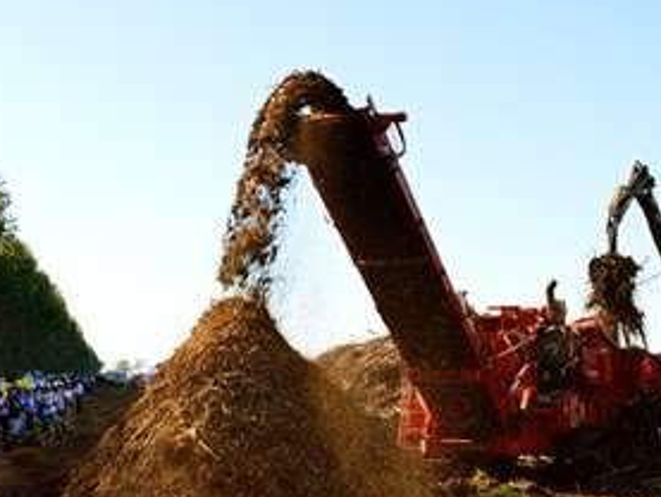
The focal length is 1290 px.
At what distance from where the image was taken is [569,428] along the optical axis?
18.5 meters

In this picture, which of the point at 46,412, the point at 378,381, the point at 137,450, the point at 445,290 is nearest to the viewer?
the point at 137,450

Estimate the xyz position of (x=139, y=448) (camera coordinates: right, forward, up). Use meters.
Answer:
(-1.80, 12.10, -1.88)

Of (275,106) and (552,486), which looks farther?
(552,486)

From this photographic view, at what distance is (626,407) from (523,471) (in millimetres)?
2642

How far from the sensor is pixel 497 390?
56.9 feet

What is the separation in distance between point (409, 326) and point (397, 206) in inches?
94.8

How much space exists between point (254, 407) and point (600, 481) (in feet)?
30.2

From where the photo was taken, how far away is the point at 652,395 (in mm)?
20849

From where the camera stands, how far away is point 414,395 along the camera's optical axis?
18179 mm

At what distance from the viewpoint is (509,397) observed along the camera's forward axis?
58.1ft

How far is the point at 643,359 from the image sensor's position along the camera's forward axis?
20.7 m

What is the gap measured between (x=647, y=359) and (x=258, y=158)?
9.57m

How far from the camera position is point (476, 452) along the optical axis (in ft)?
58.6

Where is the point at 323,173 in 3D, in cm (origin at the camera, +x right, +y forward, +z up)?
(-8, 1413, 82)

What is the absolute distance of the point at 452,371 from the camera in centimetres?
1721

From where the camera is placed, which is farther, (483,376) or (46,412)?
(46,412)

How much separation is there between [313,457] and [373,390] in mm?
15079

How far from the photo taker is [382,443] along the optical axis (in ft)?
42.4

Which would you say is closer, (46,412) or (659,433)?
(659,433)

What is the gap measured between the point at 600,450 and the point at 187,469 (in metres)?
10.5

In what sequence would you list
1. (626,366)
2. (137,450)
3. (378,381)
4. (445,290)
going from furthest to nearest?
(378,381) → (626,366) → (445,290) → (137,450)

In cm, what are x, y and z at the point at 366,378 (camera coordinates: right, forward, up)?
(74, 2720, -272)
